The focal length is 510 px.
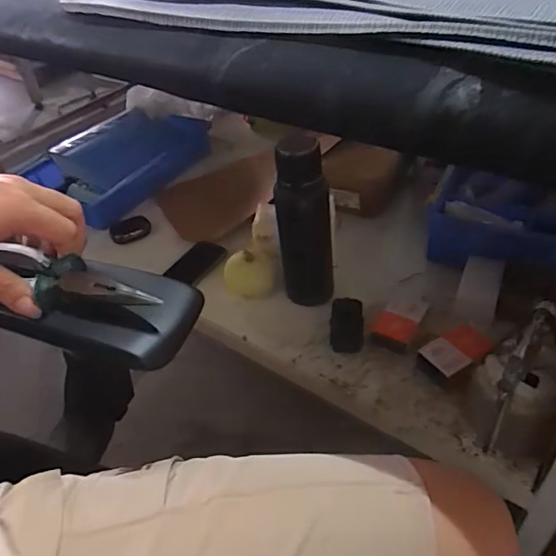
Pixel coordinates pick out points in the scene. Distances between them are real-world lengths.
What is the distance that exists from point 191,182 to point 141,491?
37.94 inches

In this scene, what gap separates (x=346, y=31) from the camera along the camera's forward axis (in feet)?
1.185

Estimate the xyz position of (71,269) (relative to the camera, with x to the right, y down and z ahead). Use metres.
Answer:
(-0.162, -0.007, 0.400)

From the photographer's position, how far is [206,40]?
42.2 centimetres

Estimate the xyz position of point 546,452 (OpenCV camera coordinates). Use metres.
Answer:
(0.335, 0.219, 0.639)

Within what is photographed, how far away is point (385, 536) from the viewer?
346mm

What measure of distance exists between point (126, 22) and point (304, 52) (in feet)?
0.658

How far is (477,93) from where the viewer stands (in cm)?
30.1

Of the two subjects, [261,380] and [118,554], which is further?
[261,380]

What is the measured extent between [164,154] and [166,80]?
81.9cm

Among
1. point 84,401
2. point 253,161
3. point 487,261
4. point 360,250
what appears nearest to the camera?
point 84,401

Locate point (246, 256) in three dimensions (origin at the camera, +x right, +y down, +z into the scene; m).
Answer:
(-0.055, -0.037, 0.898)

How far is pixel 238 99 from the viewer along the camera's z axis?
40.5 centimetres

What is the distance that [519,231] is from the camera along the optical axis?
2.772ft

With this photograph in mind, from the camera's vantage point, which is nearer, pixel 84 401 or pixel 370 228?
pixel 84 401

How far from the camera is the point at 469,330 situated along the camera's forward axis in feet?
2.519

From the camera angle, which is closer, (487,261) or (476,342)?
(476,342)

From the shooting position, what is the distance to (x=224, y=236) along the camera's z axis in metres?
1.053

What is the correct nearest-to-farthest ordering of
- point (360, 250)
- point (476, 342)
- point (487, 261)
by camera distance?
point (476, 342) < point (487, 261) < point (360, 250)

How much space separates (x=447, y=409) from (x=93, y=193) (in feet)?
2.830

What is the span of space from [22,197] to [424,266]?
72.6 cm

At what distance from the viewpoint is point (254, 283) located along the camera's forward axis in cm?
89.5

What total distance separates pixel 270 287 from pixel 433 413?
0.340 meters
